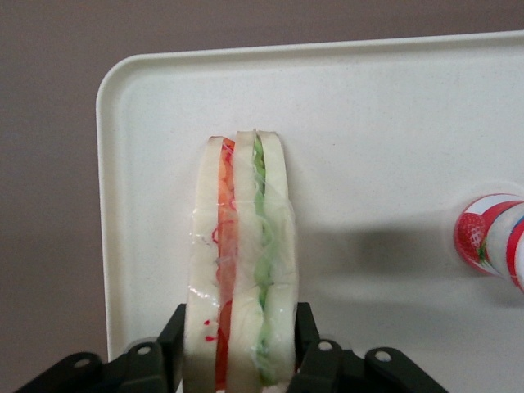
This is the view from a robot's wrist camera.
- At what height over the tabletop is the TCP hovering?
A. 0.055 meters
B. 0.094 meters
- A. 0.055 meters
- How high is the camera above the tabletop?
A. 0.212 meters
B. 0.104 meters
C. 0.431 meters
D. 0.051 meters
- A. 0.212 meters
